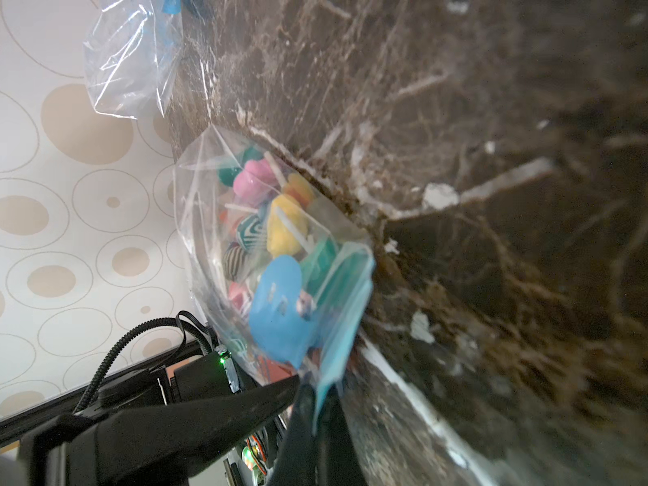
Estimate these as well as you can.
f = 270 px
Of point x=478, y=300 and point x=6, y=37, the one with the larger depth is point x=6, y=37.
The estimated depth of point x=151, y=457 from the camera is 4 in.
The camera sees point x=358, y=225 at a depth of 4 in.
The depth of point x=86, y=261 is 18 in.
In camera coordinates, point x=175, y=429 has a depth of 4 in.
